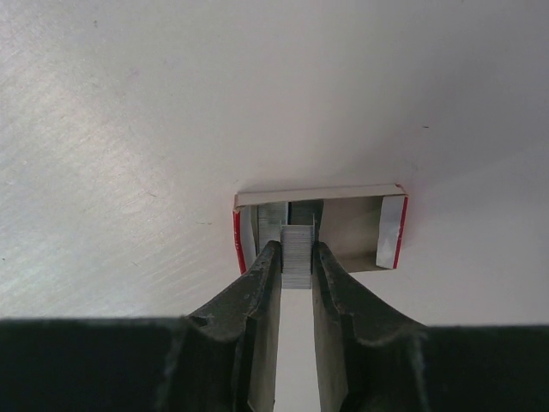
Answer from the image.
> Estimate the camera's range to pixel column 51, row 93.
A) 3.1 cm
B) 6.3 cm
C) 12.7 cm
C) 12.7 cm
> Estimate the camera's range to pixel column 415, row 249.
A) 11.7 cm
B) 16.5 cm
B) 16.5 cm
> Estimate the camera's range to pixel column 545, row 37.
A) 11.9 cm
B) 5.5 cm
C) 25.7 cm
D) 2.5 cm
A) 11.9 cm
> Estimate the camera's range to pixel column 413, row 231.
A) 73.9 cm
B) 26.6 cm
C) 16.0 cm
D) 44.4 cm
C) 16.0 cm
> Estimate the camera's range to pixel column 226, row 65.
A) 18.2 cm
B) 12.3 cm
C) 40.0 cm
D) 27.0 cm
B) 12.3 cm
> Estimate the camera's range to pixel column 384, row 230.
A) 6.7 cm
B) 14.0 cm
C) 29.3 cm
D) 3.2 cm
B) 14.0 cm
